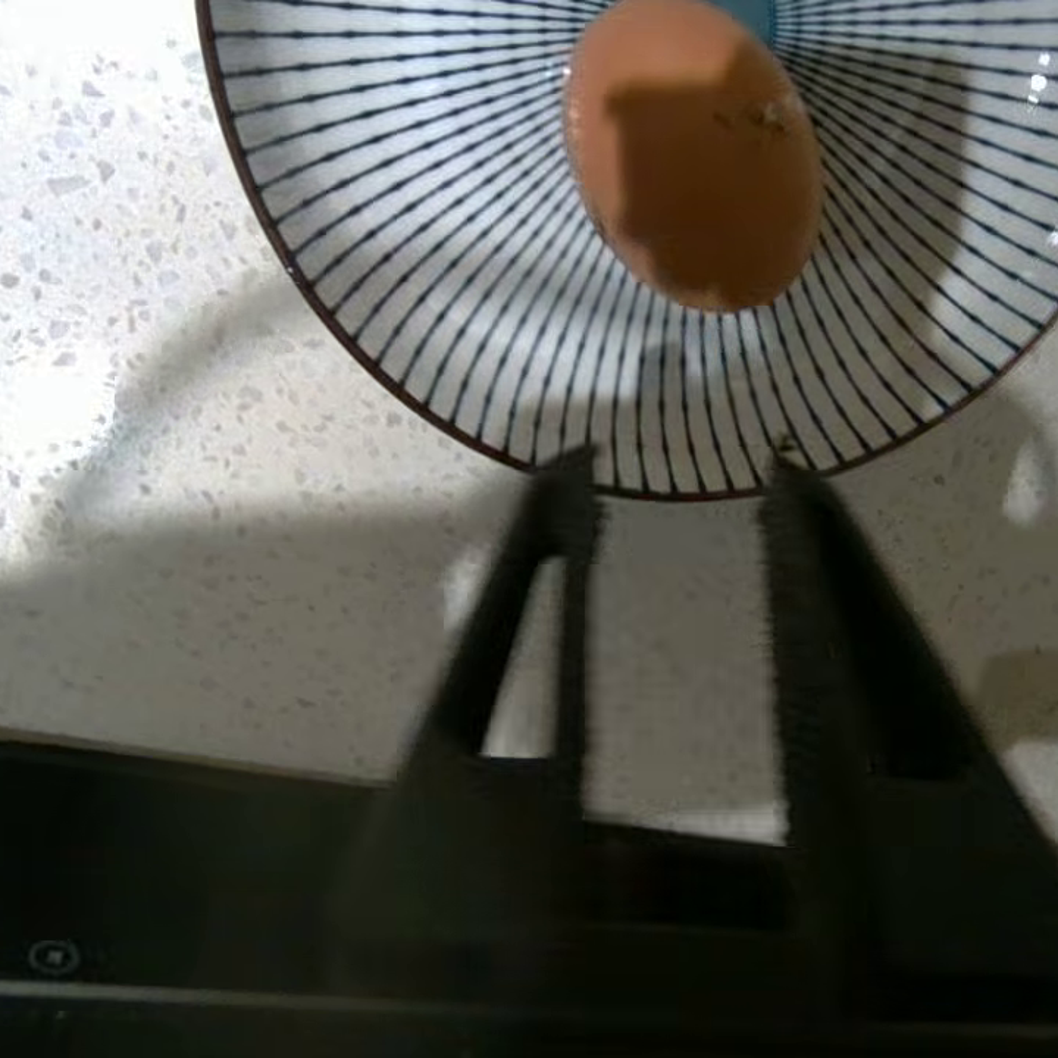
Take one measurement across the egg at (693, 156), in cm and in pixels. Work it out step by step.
Real size: about 4.3 cm
Edge pixels: (570, 160), (819, 152)
Apparent size = sqrt((819 - 570)^2 + (160 - 152)^2) = 249 px
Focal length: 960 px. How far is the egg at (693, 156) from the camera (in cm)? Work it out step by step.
Distance from the camera = focal length * real size / apparent size = 960 * 4.3 / 249 = 16.6 cm
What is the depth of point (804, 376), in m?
0.214
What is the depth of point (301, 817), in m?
0.241
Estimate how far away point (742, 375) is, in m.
0.212
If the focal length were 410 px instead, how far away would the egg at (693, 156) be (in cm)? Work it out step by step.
Distance from the camera = focal length * real size / apparent size = 410 * 4.3 / 249 = 7.1 cm
